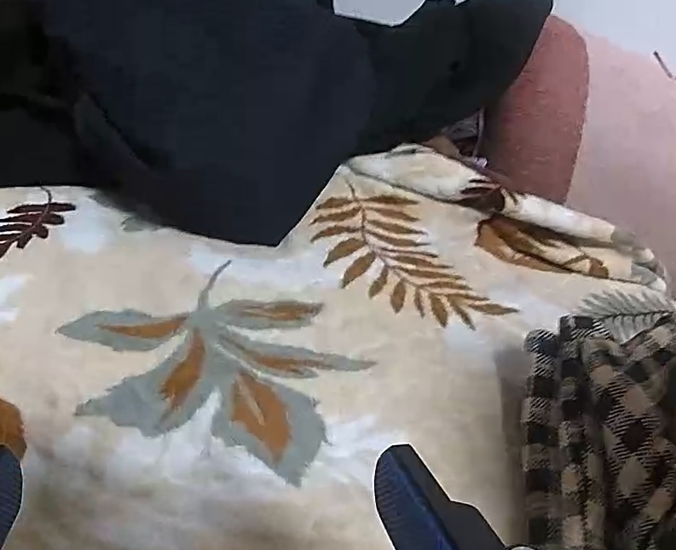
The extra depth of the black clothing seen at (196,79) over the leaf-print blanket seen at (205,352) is 2.7 inches.
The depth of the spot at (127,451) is 8.3 inches.
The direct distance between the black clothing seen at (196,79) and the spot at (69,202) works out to 5.5 inches.
